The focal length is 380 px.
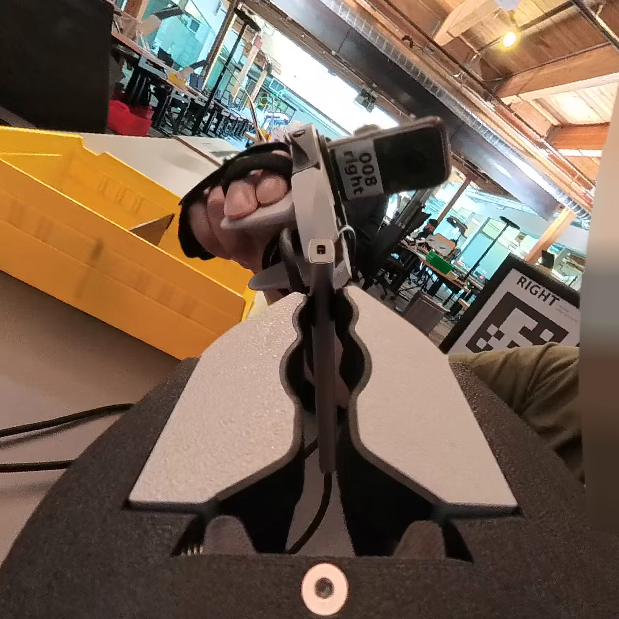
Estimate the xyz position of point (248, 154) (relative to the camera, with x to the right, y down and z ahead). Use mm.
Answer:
(-35, -92, 233)

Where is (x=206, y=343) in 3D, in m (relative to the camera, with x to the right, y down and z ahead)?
(-0.102, 0.034, 0.392)

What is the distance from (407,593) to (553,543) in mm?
26

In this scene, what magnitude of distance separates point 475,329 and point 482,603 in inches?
34.22

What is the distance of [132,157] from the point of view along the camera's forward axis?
1112mm

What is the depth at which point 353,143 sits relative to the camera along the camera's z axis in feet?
0.899

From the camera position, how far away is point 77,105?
4.492ft

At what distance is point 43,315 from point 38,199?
0.100 meters

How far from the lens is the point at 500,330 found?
79.7cm

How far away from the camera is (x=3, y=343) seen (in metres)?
0.307

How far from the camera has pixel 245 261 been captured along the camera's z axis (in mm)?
264

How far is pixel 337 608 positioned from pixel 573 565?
0.035 meters

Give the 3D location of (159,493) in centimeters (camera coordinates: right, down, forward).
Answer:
(-2.5, 3.1, 6.5)

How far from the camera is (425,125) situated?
254mm

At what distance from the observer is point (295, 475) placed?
0.240 feet

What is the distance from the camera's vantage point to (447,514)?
0.061 metres
